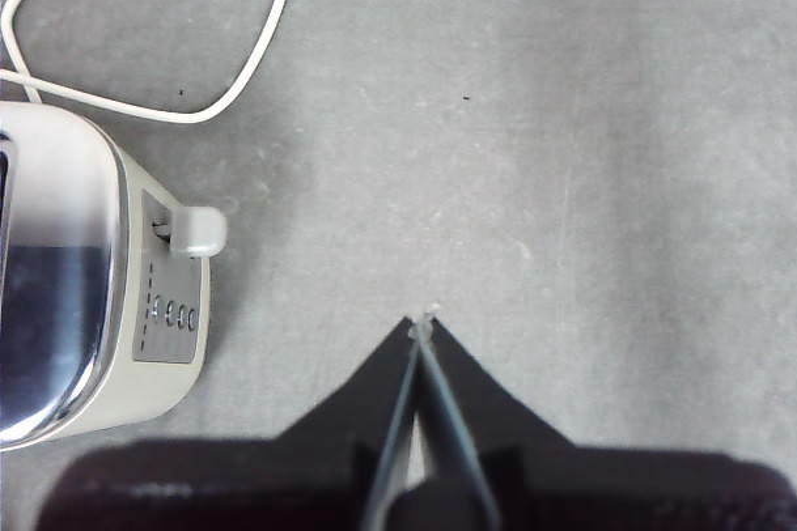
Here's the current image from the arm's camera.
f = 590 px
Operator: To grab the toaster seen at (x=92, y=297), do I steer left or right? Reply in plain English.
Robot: In this image, the toaster seen at (x=92, y=297) sits on the gripper's left.
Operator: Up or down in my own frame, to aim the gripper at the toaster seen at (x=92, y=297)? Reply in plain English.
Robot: For pointing at the toaster seen at (x=92, y=297), the required vertical shift in the tool frame is down.
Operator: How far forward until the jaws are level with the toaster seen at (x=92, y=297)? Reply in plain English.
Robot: Ignoring sideways offset, the toaster seen at (x=92, y=297) is ahead of the fingertips along the tool axis by 10.5 cm.
